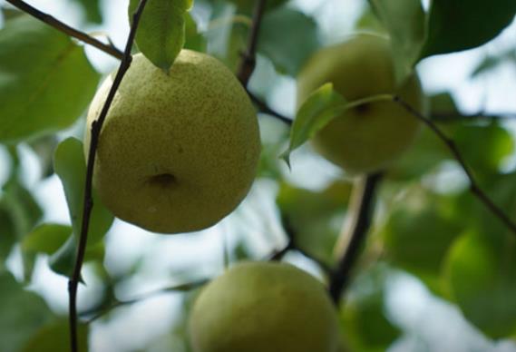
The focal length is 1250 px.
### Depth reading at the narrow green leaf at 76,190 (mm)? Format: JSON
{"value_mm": 572}

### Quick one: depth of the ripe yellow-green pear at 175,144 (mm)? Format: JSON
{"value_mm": 534}

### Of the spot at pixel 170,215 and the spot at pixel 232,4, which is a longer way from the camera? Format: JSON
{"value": "spot at pixel 232,4"}

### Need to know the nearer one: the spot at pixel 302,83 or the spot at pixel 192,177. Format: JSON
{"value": "spot at pixel 192,177"}

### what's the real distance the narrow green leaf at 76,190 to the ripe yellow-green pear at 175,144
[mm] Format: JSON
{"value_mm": 64}

